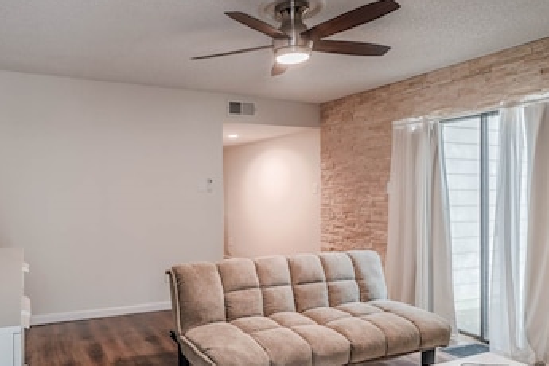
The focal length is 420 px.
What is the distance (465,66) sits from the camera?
13.4 ft

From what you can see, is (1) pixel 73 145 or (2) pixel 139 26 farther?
(1) pixel 73 145

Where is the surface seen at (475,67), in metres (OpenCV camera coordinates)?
(1.74, -1.03, 4.02)

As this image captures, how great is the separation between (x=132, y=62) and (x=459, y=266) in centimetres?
364

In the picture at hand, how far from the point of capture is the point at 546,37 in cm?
352

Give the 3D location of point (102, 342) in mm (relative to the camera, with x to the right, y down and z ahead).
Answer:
(-1522, 1405, 3564)

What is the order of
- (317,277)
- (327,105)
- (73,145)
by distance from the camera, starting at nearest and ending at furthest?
1. (317,277)
2. (73,145)
3. (327,105)

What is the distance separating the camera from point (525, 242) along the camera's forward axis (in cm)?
367

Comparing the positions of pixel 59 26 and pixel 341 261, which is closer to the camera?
pixel 59 26

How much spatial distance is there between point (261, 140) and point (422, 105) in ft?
9.69

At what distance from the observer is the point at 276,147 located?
6.65 meters

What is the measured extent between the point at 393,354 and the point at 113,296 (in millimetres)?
2869

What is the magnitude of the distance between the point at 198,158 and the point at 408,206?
7.67 feet

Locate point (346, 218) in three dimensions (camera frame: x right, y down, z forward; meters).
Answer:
(0.84, 0.44, 5.40)

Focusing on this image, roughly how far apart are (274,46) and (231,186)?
5.31 metres

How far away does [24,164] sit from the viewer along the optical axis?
3909 mm

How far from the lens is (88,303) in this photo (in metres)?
4.21

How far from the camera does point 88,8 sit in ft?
8.52

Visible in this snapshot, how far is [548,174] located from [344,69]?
6.10ft

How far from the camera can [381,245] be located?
4.93 m

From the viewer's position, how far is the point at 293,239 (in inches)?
246

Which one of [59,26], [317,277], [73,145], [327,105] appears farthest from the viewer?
[327,105]

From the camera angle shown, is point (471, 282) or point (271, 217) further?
point (271, 217)
